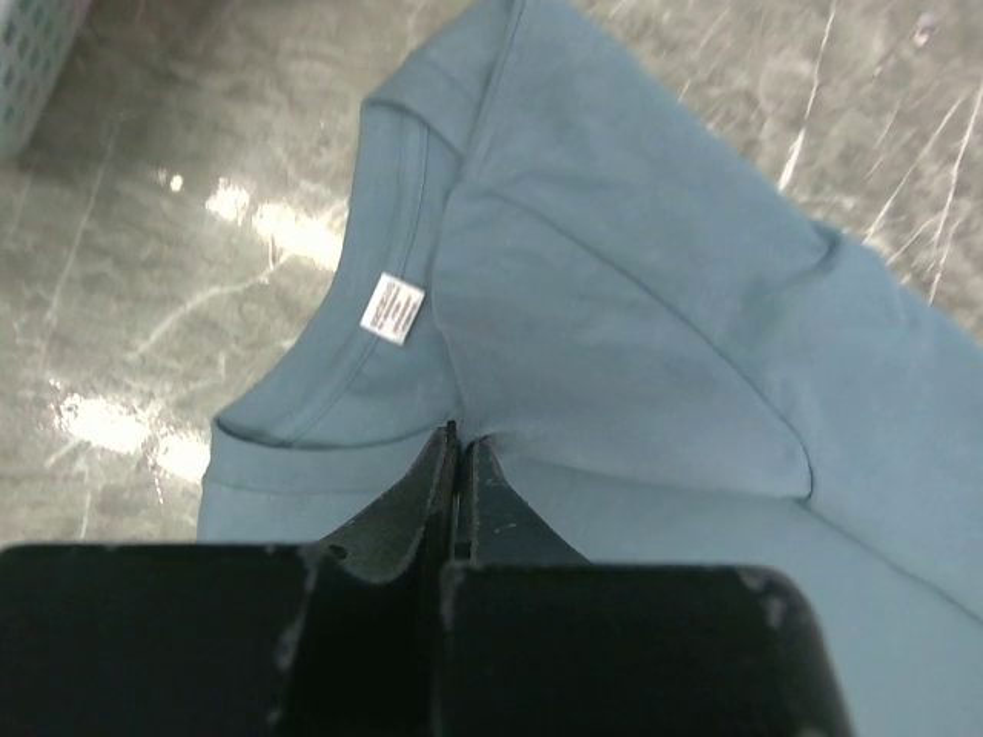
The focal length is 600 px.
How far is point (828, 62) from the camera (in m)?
0.298
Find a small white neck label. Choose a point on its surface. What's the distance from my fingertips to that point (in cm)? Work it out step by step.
Where the fingertips would meet: pixel (465, 444), depth ≈ 14.9 cm
Small white neck label: pixel (393, 306), depth ≈ 25.7 cm
Forward = object depth - fingertip depth = 25.7 - 14.9 = 10.8 cm
Right of the fingertips ≈ -3.5 cm
Down from the fingertips ≈ -4.6 cm
Straight-line distance = sqrt(forward^2 + right^2 + down^2) = sqrt(10.8^2 + (-3.5)^2 + (-4.6)^2) = 12.2 cm
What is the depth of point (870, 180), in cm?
31.0
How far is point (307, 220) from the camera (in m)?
0.255
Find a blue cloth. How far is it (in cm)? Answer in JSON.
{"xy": [701, 376], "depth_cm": 28.5}
